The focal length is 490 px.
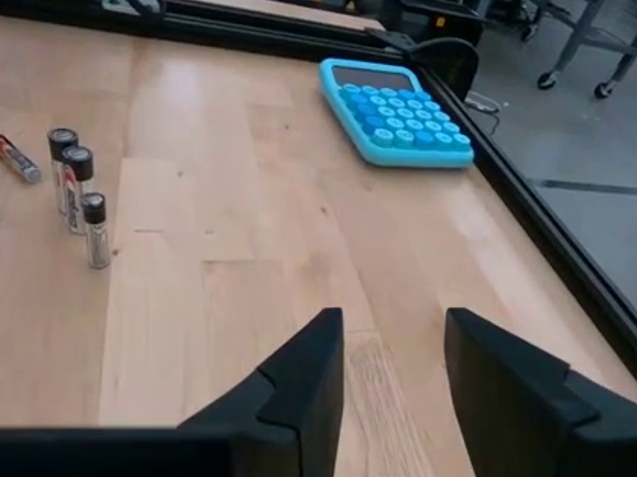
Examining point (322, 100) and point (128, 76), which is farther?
point (322, 100)

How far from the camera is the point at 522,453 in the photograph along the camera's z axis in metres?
0.067

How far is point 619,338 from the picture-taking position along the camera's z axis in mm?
304

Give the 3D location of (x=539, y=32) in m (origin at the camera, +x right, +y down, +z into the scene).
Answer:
(2.020, -1.886, 4.379)

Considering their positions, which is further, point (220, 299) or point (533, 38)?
point (533, 38)

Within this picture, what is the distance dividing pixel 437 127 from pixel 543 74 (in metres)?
3.441

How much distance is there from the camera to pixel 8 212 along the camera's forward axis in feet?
0.919

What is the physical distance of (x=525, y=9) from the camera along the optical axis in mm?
3978

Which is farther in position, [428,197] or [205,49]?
[205,49]

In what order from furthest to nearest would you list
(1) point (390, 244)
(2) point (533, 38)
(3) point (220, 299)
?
1. (2) point (533, 38)
2. (1) point (390, 244)
3. (3) point (220, 299)

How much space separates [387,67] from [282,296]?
1.036ft

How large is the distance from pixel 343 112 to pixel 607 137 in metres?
3.084

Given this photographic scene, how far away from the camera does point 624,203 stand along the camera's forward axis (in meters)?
2.301

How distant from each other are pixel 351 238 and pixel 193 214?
103 mm

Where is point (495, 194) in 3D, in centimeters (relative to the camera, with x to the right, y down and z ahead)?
(15.3, -3.8, 41.6)

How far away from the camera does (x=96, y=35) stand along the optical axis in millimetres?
467

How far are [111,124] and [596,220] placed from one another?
224.9 cm

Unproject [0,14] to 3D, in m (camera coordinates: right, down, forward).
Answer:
(-0.280, -0.198, 0.450)

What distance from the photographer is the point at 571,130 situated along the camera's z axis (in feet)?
9.362

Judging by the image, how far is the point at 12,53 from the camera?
0.408 meters

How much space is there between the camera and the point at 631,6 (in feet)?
15.021

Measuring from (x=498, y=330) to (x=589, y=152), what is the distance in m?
3.034

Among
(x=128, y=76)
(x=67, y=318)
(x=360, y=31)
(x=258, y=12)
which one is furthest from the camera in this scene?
(x=360, y=31)
